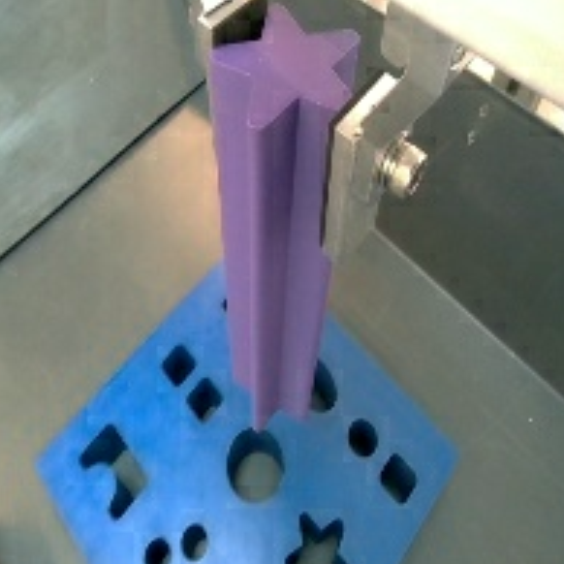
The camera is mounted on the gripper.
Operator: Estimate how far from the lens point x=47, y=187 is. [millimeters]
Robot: 490 mm
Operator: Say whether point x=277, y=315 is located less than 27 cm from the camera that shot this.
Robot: yep
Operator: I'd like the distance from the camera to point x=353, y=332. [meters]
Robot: 0.438 m
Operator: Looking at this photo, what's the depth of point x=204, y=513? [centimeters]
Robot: 32.4 cm
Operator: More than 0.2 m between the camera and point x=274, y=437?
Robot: yep
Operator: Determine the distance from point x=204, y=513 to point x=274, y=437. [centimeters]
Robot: 6.5 cm
